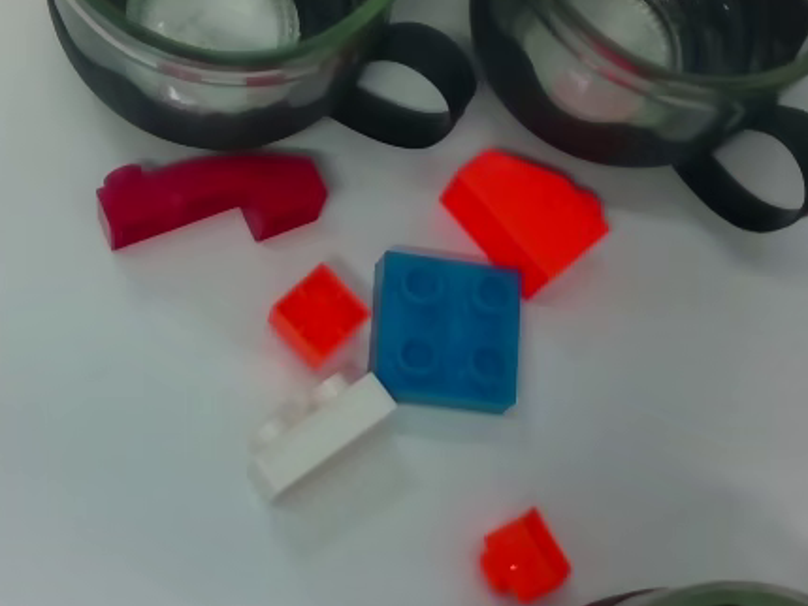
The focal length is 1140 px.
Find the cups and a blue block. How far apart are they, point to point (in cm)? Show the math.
Cups: pixel (221, 0), depth ≈ 27.4 cm
Blue block: pixel (449, 330), depth ≈ 25.0 cm
Difference across the image ≈ 9.5 cm
Depth difference = 27.4 − 25.0 = 2.4 cm
Straight-line distance = √(difference across the image² + depth difference²) = √(9.5² + 2.4²) = 9.8 cm
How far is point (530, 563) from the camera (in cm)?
24.1
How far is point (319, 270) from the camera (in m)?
0.250
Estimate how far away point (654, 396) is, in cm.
26.2
